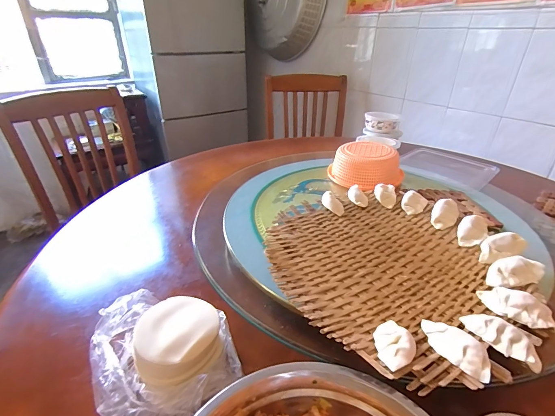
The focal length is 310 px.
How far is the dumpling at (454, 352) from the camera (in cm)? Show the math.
Opposite edges: (421, 321), (490, 370)
Real size ≈ 8.6 cm
Apparent size = √((490 − 421)² + (370 − 321)²) = 85 px
Depth = focal length × real size ÷ apparent size = 310 × 8.6 ÷ 85 = 31.4 cm
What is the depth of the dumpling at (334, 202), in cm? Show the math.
Opposite edges: (323, 194), (342, 214)
Real size ≈ 5.3 cm
Apparent size = √((342 − 323)² + (214 − 194)²) = 28 px
Depth = focal length × real size ÷ apparent size = 310 × 5.3 ÷ 28 = 58.7 cm
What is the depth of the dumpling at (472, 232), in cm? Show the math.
Opposite edges: (472, 214), (472, 246)
Real size ≈ 5.1 cm
Apparent size = 246 − 214 = 32 px
Depth = focal length × real size ÷ apparent size = 310 × 5.1 ÷ 32 = 49.4 cm
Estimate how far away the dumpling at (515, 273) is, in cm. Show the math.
Opposite edges: (486, 272), (544, 272)
Real size ≈ 7.7 cm
Apparent size = 544 − 486 = 58 px
Depth = focal length × real size ÷ apparent size = 310 × 7.7 ÷ 58 = 41.2 cm
